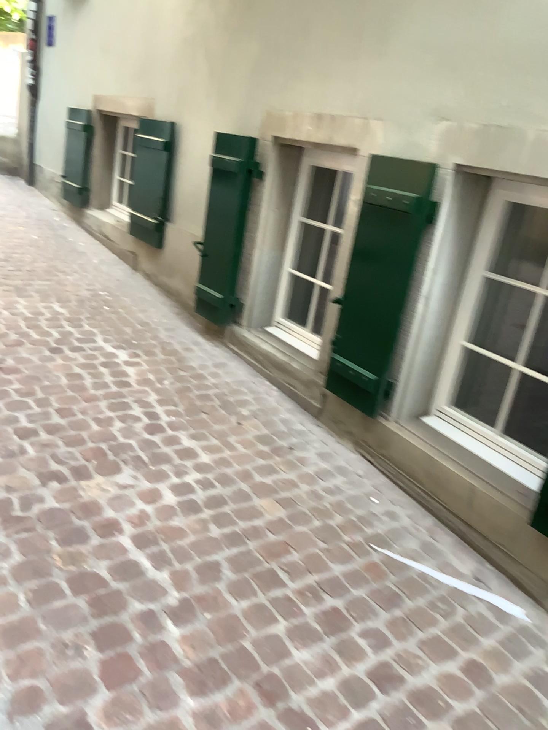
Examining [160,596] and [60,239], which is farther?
[60,239]

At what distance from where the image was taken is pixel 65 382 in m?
2.76

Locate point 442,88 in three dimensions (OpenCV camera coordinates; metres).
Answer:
(0.63, -1.00, 2.26)

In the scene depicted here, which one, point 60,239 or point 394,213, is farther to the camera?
point 60,239

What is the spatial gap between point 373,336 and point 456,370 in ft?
1.27

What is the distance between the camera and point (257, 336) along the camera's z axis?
3461mm

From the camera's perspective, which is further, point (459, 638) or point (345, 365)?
point (345, 365)

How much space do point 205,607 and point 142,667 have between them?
10.3 inches

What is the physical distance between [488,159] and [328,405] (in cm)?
129

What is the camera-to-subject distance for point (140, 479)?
7.18 ft

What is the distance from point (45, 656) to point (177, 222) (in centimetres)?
321

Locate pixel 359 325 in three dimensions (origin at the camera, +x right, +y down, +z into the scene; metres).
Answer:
(0.36, -0.13, 2.55)

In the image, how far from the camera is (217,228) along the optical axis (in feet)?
11.2

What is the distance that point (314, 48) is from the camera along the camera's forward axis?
9.10ft

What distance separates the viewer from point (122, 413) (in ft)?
8.54

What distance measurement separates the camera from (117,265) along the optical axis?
15.2 feet

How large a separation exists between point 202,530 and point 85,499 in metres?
0.40

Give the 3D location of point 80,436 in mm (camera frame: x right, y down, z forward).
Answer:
(-749, 308, 2367)

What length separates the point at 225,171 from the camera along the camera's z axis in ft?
10.9

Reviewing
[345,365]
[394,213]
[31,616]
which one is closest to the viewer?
[31,616]

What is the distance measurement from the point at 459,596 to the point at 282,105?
8.02 feet

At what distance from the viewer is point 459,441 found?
2.40 metres

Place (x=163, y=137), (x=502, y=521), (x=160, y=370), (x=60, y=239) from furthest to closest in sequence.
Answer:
1. (x=60, y=239)
2. (x=163, y=137)
3. (x=160, y=370)
4. (x=502, y=521)
